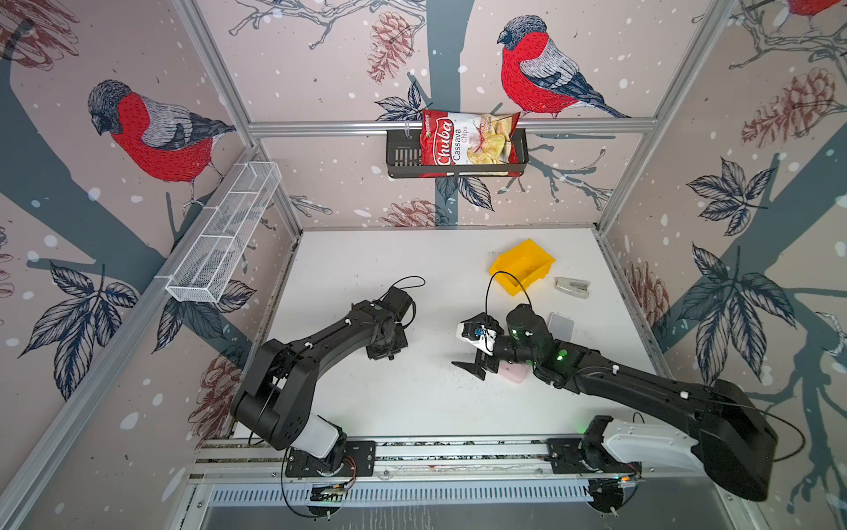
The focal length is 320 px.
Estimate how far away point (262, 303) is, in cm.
105.6
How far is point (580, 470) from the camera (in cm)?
72.7
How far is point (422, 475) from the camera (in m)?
0.73
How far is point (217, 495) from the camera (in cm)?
70.9
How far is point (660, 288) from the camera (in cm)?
96.4
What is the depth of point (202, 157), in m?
0.80
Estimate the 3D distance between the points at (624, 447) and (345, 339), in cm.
55.0
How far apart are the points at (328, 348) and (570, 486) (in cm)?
63.3
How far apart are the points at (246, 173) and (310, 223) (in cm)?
36.4
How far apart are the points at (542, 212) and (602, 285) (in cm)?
34.1
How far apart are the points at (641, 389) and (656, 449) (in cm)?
11.1
